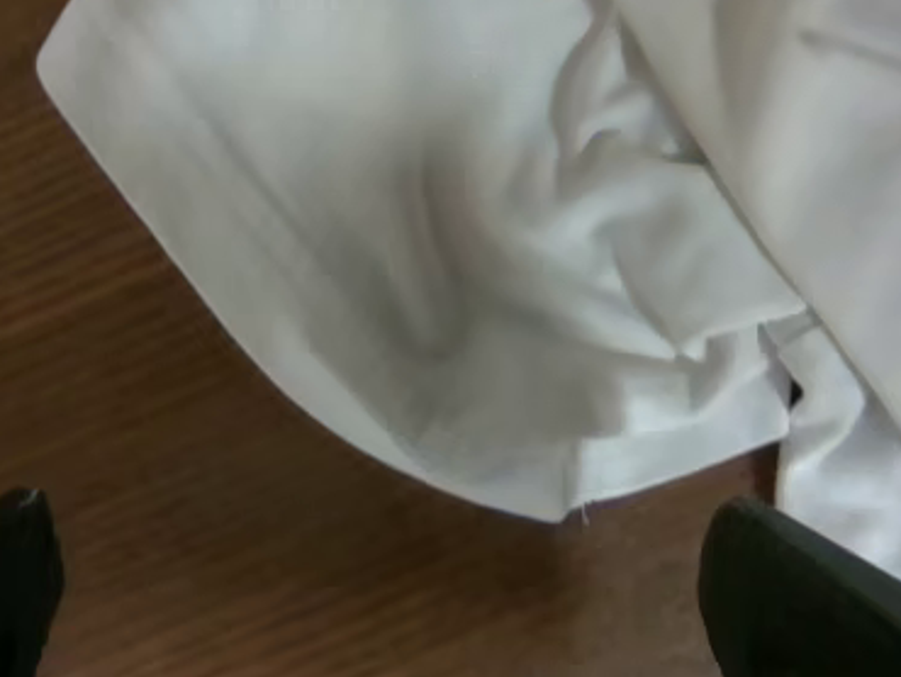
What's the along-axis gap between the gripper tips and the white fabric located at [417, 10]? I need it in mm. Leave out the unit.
70
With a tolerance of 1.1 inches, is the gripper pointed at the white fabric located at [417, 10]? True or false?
False
